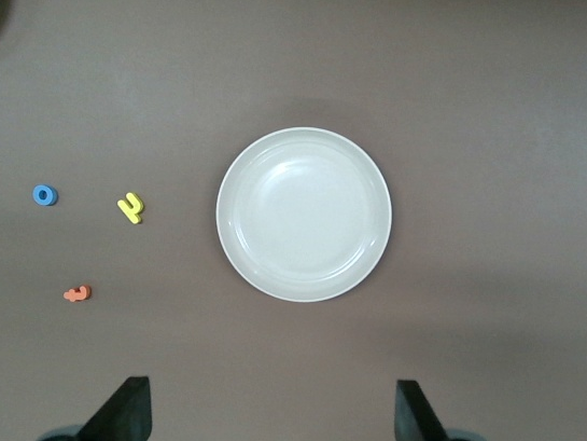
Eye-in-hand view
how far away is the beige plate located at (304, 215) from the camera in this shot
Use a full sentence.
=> The camera sees the beige plate located at (304, 215) at a depth of 49.1cm.
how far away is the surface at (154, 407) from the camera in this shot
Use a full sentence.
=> The camera sees the surface at (154, 407) at a depth of 54.2cm.
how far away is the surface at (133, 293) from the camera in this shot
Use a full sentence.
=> The camera sees the surface at (133, 293) at a depth of 52.6cm.
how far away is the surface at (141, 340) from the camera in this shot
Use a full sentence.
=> The camera sees the surface at (141, 340) at a depth of 53.3cm.
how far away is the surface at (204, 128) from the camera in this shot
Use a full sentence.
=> The camera sees the surface at (204, 128) at a depth of 49.5cm.
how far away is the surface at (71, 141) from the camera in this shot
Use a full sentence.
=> The camera sees the surface at (71, 141) at a depth of 51.0cm.
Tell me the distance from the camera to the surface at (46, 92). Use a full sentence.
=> Looking through the camera, the surface at (46, 92) is about 50.6cm away.
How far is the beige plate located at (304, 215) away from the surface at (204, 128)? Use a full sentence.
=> Measured point to point, the beige plate located at (304, 215) and the surface at (204, 128) are 15.5cm apart.
